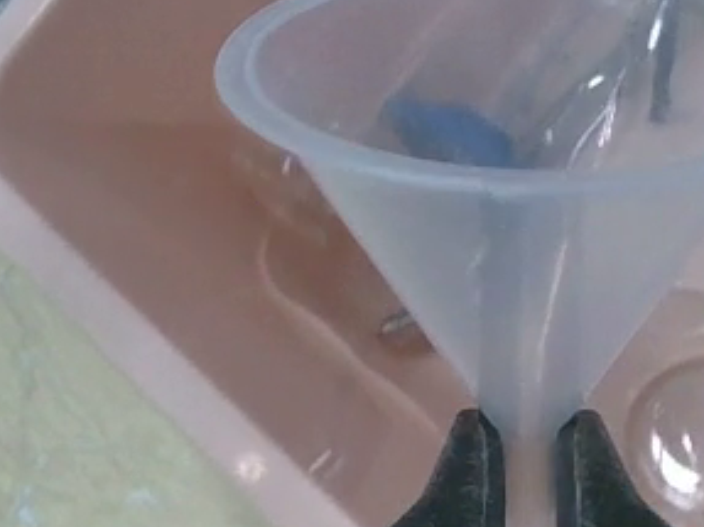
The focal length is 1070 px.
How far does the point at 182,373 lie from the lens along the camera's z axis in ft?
0.675

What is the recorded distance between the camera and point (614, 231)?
0.354ft

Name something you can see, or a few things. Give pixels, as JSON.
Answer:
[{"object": "clear plastic funnel", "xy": [528, 182]}]

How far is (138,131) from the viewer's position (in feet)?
0.912

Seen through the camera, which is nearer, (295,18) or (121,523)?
(295,18)

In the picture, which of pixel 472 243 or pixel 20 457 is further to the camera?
pixel 20 457

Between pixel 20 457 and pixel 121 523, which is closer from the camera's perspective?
pixel 121 523

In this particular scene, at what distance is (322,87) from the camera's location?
0.423 feet

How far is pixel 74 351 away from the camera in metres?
0.408

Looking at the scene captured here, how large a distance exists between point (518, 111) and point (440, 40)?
0.044 feet

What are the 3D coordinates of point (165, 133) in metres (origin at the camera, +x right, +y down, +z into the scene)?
(-0.045, -0.032, 0.283)

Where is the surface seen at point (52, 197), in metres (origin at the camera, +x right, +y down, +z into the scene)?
(-0.064, -0.014, 0.249)

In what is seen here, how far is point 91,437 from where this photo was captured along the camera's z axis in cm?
39.3

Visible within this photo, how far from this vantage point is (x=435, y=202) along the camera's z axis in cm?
10.8

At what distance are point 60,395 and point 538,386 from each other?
0.311 metres

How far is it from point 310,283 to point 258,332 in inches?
1.90

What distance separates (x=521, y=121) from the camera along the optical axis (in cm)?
13.7

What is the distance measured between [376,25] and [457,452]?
2.07 inches
